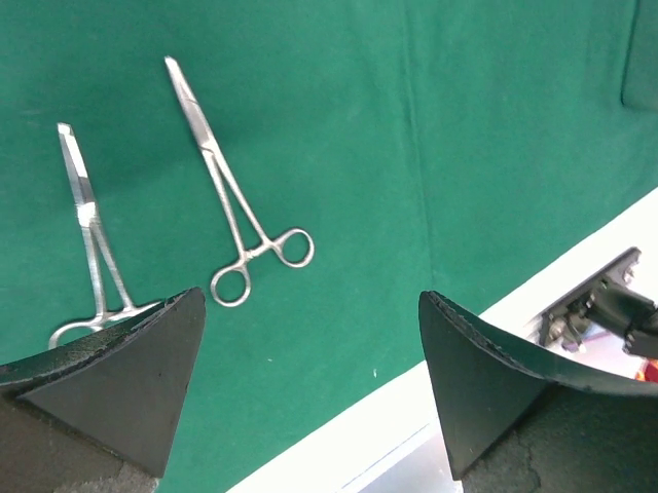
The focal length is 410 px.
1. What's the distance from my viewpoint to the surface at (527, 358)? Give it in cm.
About 8.3 cm.
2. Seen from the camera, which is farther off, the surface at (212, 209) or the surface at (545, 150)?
The surface at (545, 150).
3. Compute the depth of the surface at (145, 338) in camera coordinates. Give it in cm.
About 10.0 cm.
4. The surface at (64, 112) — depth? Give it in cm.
About 16.7 cm.
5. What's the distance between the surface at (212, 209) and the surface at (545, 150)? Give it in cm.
About 29.4 cm.
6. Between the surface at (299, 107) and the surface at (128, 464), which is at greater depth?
The surface at (299, 107).
